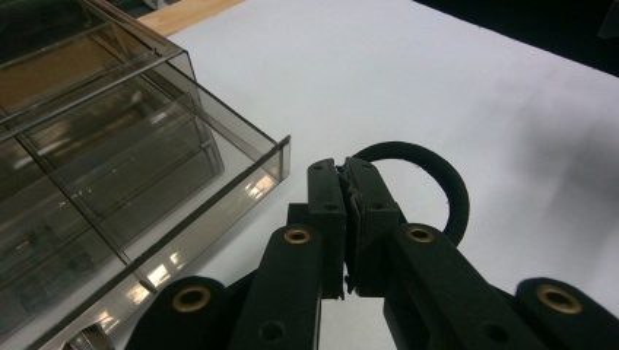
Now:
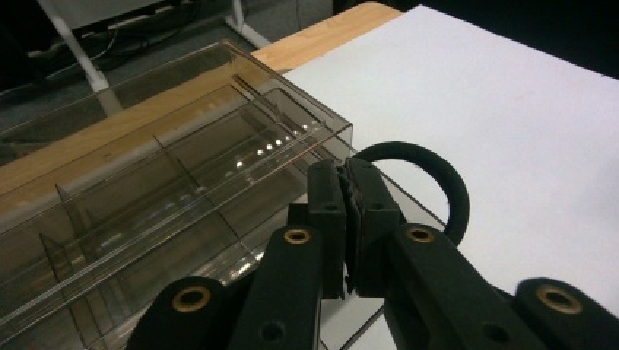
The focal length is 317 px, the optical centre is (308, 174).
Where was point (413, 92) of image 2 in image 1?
[306, 47]
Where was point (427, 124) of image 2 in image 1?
[317, 76]
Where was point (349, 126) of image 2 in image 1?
[182, 53]
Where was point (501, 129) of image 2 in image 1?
[388, 77]
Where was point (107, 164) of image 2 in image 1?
out of view
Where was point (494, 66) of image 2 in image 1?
[386, 21]
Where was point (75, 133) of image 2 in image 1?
out of view
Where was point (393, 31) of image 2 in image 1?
out of view
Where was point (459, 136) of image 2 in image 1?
[347, 85]
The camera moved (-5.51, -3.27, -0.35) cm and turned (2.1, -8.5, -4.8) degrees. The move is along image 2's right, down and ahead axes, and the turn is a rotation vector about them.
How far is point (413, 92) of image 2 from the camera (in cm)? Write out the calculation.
Same point in image 1: (306, 47)
Lens distortion: small
Corrected for the turn = (306, 47) rotated by (-2.1, 8.5, 4.8) degrees = (363, 61)
Disparity in x = 363 - 413 = -50 px
Pixels from centre = 363 - 308 = 55 px
Depth = (focal length * move right - pixels from centre * move ahead) / disparity = (317 * (-5.51) - 55 * (-0.35)) / (-50) = (-1746.67 - (-19.25)) / (-50) = -1727.42 / (-50) = 34.5 cm
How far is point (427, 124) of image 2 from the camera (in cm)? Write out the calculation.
Same point in image 1: (317, 76)
Lens distortion: small
Corrected for the turn = (317, 76) rotated by (-2.1, 8.5, 4.8) degrees = (372, 90)
Disparity in x = 372 - 427 = -55 px
Pixels from centre = 372 - 308 = 64 px
Depth = (focal length * move right - pixels from centre * move ahead) / disparity = (317 * (-5.51) - 64 * (-0.35)) / (-55) = (-1746.67 - (-22.4)) / (-55) = -1724.27 / (-55) = 31.4 cm
